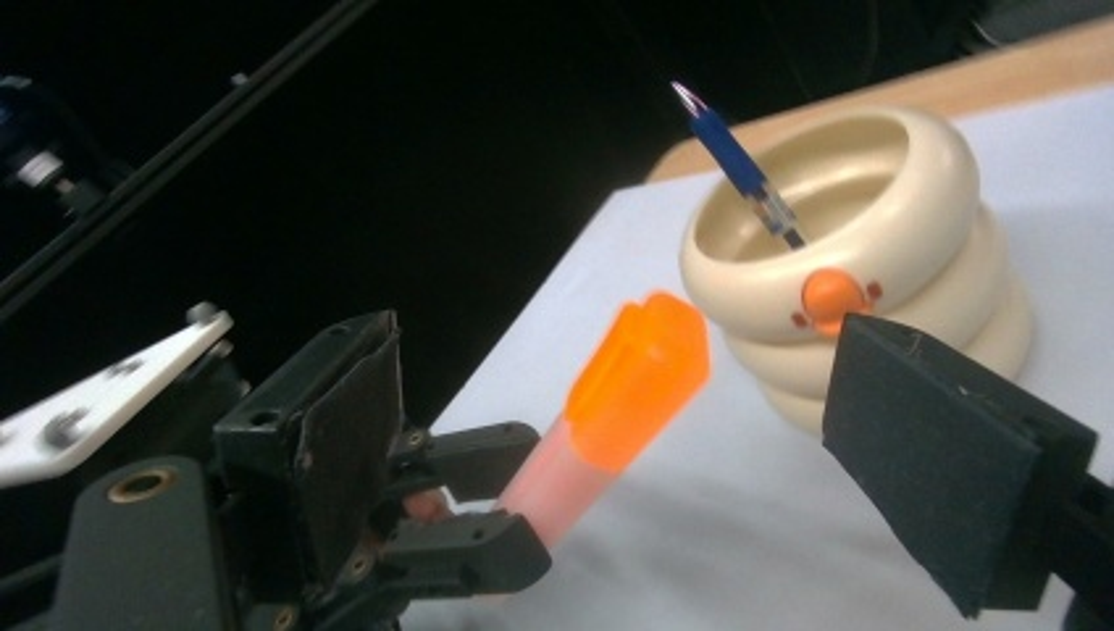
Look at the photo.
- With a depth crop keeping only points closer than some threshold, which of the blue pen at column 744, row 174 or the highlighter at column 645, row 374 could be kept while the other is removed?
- the highlighter
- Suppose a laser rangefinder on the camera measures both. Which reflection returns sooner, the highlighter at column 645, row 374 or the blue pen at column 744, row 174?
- the highlighter
